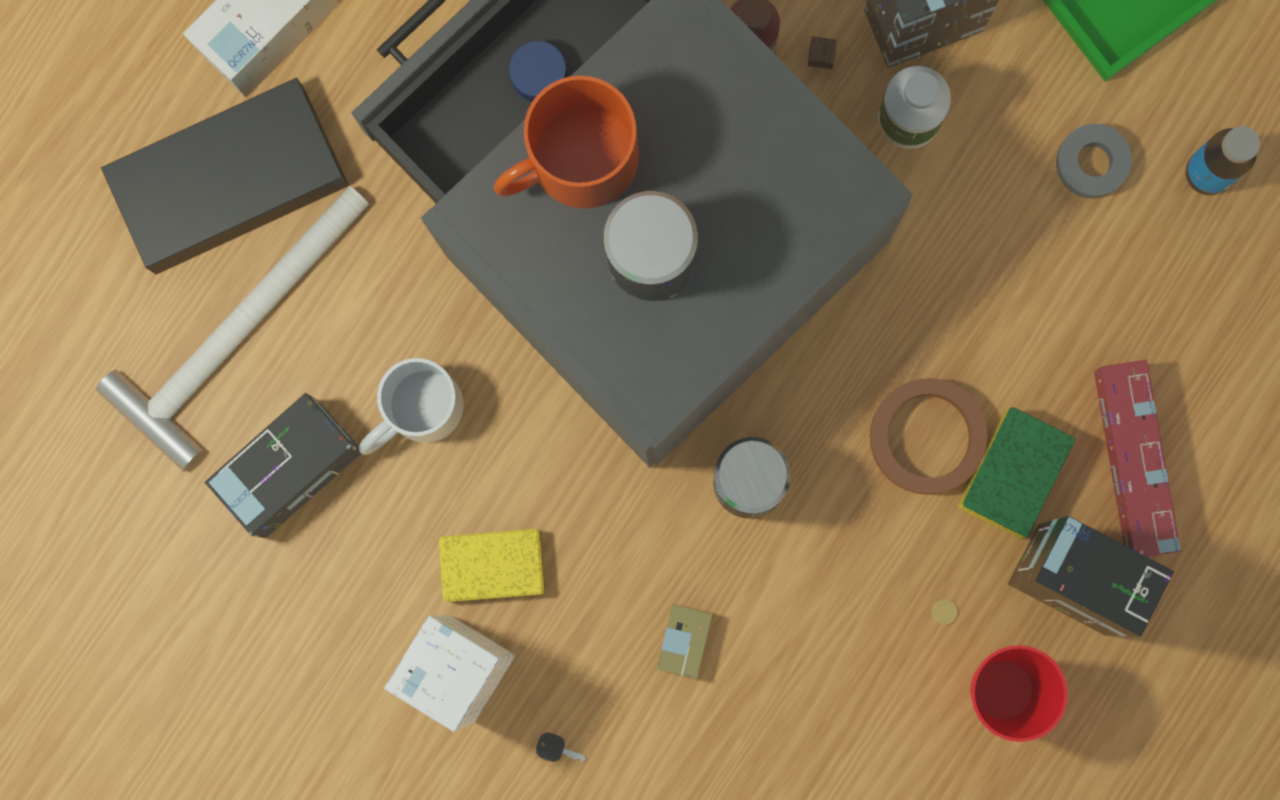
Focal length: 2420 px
- sensor-to-can seen at (751, 477) distance: 2.09 m.
- Euclidean the can seen at (751, 477)–the cup seen at (1019, 693): 0.33 m.
- estimated 3D distance, the box seen at (684, 641) to the spot at (876, 37): 0.58 m.
- the spot at (626, 521) z-depth: 2.21 m.
